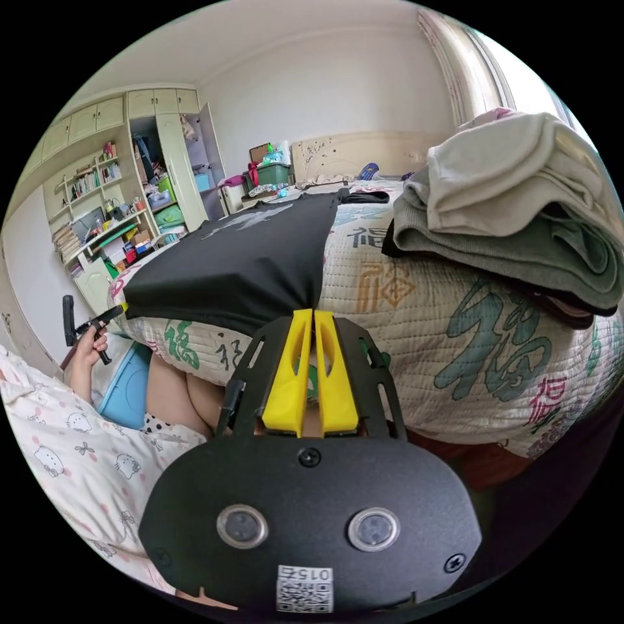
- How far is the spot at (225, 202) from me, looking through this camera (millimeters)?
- Depth: 3090 millimeters.
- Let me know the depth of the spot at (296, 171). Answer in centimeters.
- Approximately 284.9 centimeters.
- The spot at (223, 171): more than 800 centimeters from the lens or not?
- nope
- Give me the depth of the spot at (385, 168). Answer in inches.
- About 90.5 inches from the camera.
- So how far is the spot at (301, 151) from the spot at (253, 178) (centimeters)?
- My estimate is 104.0 centimeters.
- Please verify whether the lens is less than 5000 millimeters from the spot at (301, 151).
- yep
